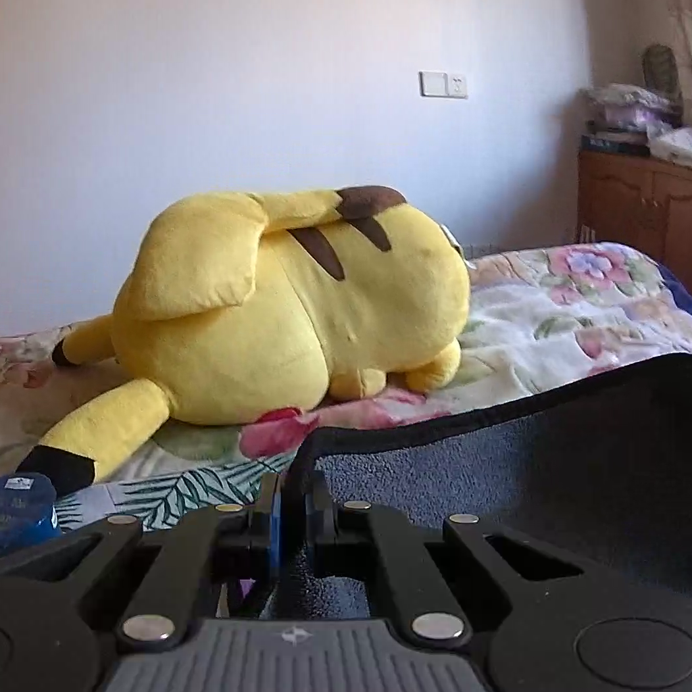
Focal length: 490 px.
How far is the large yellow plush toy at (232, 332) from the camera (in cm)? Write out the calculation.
Actual size ≈ 22.3 cm
Opposite edges: (194, 194), (257, 421)
Size in the image = sqrt((257 - 194)^2 + (421 - 194)^2) = 236 px
Depth = focal length * actual size / size in the image = 490 * 22.3 / 236 = 46.3 cm
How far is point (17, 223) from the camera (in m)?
1.25
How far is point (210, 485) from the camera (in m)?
0.36
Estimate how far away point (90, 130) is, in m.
1.19
